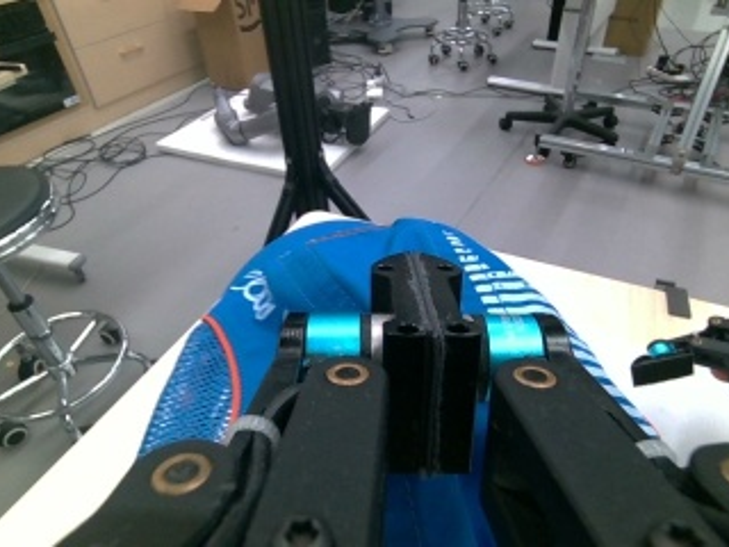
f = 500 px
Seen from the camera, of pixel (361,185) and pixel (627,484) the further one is pixel (361,185).
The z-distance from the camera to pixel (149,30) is 8.4 feet.
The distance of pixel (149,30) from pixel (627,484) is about 10.0 feet.
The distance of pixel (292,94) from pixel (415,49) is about 7.3 feet.
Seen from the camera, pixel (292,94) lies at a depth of 4.0 feet.
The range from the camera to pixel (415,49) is 10.3 feet.
